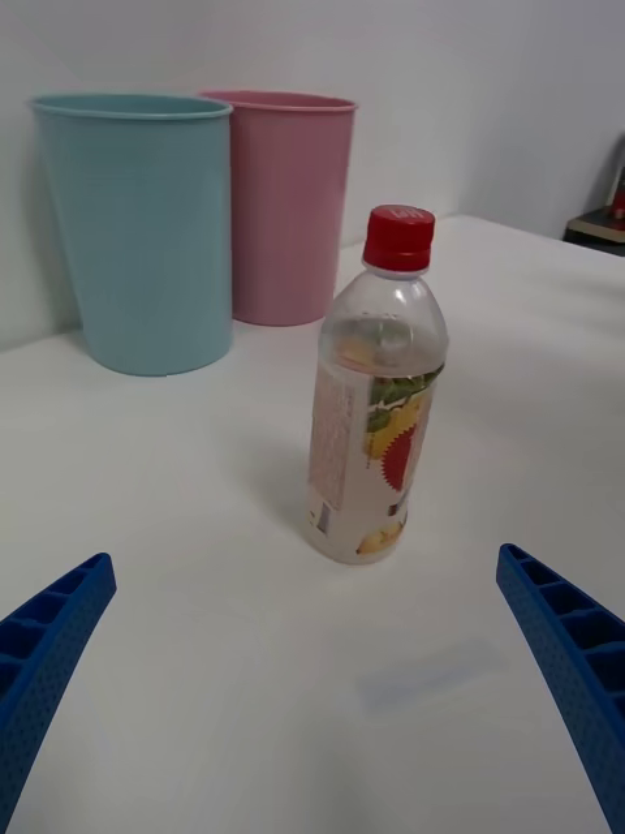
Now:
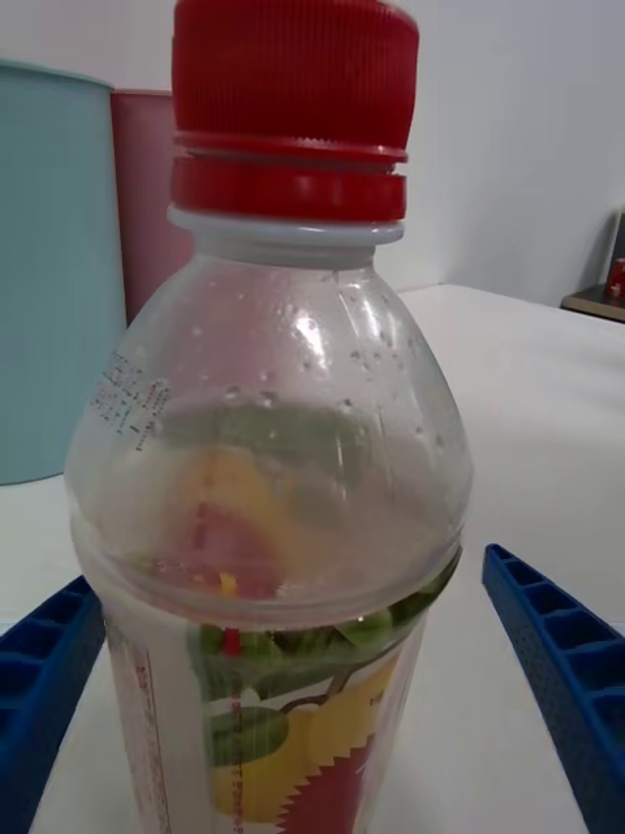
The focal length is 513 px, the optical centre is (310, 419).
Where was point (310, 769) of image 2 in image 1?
[395, 434]
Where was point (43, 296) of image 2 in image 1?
[195, 255]
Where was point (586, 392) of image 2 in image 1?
[558, 312]
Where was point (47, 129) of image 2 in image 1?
[204, 151]
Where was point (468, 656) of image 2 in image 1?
[455, 460]
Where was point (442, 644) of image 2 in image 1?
[441, 455]
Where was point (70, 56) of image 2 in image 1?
[178, 64]
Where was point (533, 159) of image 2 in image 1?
[541, 93]
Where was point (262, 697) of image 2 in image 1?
[385, 404]
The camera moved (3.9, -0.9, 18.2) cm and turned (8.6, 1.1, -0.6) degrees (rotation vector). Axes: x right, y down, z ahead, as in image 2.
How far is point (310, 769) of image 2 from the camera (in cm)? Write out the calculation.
In image 1: (395, 434)
Lens distortion: small
With the camera's turn undone = (395, 434) rotated by (-8.6, -1.1, 0.6) degrees = (386, 513)
Parallax in y = 513 − 769 = -256 px
Pixels from centre = 513 − 419 = 94 px
Depth = (focal length × move down − pixels from centre × move ahead) ÷ parallax = (513 × (-0.9) − 94 × 18.2) ÷ (-256) = (-461.7 − 1710.8) ÷ (-256) = -2172.5 ÷ (-256) = 8.5 cm
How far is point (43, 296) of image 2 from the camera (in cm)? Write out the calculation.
In image 1: (195, 255)
Lens distortion: small
With the camera's turn undone = (195, 255) rotated by (-8.6, -1.1, 0.6) degrees = (190, 335)
Parallax in x = 190 − 43 = 147 px
Pixels from centre = 190 − 310 = -120 px
Depth = (focal length × move right − pixels from centre × move ahead) ÷ parallax = (513 × 3.9 − (-120) × 18.2) ÷ 147 = (2000.7 − (-2184)) ÷ 147 = 4184.7 ÷ 147 = 28.5 cm
